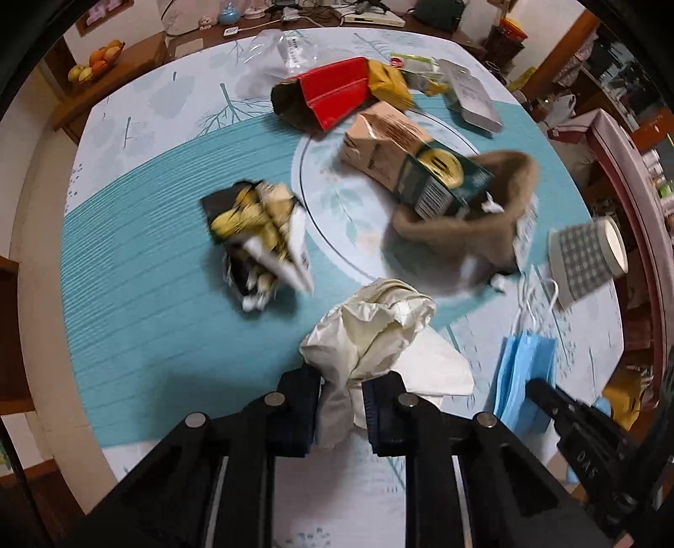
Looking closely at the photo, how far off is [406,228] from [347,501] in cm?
19.7

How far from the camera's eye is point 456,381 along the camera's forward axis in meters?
0.124

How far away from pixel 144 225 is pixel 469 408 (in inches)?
11.39

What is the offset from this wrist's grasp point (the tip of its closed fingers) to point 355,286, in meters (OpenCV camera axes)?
(0.013, -0.034, 0.040)

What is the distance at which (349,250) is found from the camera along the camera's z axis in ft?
0.575

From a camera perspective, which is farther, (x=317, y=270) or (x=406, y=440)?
(x=317, y=270)

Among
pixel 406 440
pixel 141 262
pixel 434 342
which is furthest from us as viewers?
pixel 141 262

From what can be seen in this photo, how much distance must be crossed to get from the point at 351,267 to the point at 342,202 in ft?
0.161

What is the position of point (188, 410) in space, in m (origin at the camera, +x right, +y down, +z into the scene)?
(-0.099, 0.085, 0.140)

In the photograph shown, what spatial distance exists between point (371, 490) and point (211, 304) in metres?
0.173

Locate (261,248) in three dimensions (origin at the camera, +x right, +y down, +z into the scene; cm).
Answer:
(-3.6, -1.7, 12.1)

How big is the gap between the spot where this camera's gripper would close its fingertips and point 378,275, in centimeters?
6.6

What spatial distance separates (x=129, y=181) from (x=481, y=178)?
287 millimetres

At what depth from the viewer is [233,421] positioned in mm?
72

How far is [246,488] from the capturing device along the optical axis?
44 millimetres

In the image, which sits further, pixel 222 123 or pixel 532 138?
pixel 532 138

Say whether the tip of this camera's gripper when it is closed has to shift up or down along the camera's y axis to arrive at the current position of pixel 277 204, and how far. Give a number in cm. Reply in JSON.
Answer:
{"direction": "up", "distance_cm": 7.3}

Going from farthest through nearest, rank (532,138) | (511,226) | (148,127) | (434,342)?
(532,138), (148,127), (434,342), (511,226)

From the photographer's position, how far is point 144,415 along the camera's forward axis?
0.433 ft

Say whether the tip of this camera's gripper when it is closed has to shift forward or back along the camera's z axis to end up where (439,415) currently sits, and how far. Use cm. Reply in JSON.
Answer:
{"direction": "back", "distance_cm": 6.2}

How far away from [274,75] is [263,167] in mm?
139

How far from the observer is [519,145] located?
0.238m

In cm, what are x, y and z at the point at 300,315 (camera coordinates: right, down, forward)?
(-2.3, 1.9, 16.2)

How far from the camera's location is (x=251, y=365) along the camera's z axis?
15.2 cm

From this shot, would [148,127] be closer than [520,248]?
No

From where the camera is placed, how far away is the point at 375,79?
179mm

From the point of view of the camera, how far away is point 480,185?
0.146 meters
